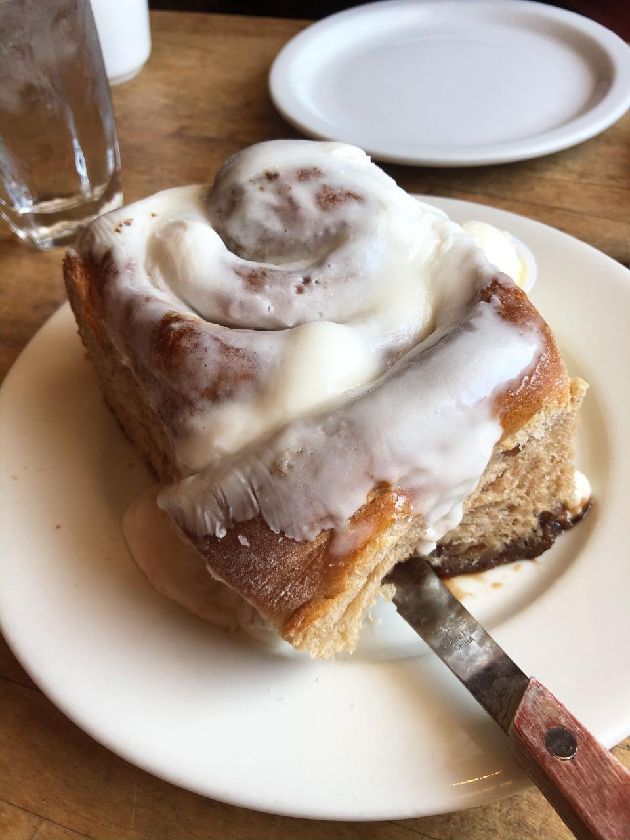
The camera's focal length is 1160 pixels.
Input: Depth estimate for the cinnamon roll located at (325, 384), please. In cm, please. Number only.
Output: 32.0
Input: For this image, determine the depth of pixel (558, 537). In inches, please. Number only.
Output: 14.0
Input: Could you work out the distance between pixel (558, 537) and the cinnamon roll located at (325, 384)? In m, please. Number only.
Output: 0.092
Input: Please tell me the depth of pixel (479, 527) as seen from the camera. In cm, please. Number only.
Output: 35.7
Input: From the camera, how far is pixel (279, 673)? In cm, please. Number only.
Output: 32.1
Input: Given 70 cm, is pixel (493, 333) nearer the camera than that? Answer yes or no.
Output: yes
